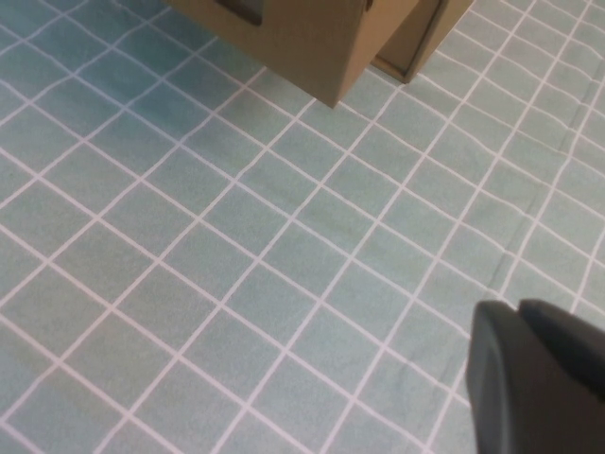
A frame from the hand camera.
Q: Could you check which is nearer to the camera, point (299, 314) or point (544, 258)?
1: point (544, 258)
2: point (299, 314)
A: 2: point (299, 314)
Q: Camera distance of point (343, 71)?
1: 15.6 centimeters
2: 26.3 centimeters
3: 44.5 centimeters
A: 2: 26.3 centimeters
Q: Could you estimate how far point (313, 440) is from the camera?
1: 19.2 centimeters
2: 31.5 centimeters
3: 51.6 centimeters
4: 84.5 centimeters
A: 2: 31.5 centimeters
